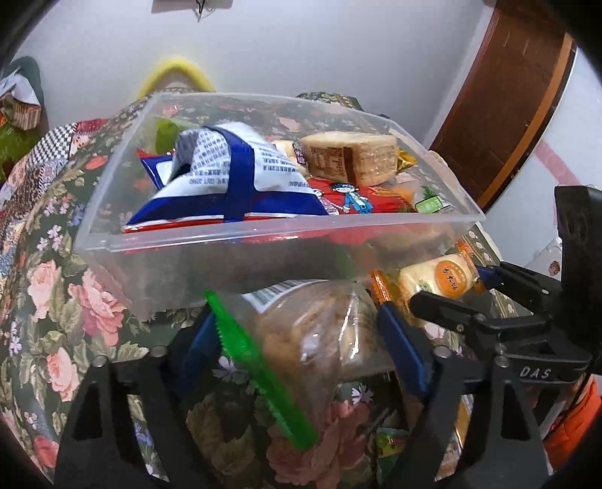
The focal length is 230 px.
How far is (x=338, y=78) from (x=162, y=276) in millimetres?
1566

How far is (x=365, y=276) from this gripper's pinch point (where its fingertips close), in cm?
5.2

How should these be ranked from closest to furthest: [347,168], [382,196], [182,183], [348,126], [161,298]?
[182,183] → [161,298] → [382,196] → [347,168] → [348,126]

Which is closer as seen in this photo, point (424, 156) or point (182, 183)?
point (182, 183)

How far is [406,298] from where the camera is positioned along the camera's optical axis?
0.14m

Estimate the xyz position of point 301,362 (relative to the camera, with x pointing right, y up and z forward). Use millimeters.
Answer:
(0, -44, 77)

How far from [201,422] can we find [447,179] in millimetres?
256

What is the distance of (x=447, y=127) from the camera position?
1604 mm

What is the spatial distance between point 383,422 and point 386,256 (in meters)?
0.10

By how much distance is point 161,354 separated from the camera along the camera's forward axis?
6.3 centimetres

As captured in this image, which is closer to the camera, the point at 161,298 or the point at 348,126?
the point at 161,298

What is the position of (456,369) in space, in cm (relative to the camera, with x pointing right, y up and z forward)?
(5.3, -4.3, 5.7)

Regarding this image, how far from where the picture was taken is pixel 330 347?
8.4 cm

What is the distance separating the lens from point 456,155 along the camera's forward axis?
1.60m

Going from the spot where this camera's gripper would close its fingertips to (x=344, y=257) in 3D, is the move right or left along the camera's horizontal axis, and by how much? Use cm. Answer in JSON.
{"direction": "right", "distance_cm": 2.2}

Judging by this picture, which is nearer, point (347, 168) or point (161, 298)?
point (161, 298)

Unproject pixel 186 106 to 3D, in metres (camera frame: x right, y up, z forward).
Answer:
(-0.096, 0.114, 0.151)

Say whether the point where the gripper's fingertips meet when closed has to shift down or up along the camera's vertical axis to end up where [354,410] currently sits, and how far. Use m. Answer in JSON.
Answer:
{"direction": "down", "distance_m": 0.058}

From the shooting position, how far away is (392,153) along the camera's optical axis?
17.5 centimetres

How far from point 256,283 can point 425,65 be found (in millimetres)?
2003

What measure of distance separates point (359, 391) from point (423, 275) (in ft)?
0.29

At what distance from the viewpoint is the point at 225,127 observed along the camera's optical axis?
0.10 meters

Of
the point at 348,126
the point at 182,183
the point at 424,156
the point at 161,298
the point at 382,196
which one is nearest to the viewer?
the point at 182,183

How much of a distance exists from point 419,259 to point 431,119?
2207 mm

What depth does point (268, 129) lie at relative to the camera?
0.20 meters

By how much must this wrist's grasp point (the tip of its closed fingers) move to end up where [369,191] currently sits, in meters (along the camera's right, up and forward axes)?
(0.046, 0.069, 0.017)

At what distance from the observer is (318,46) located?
0.98 meters
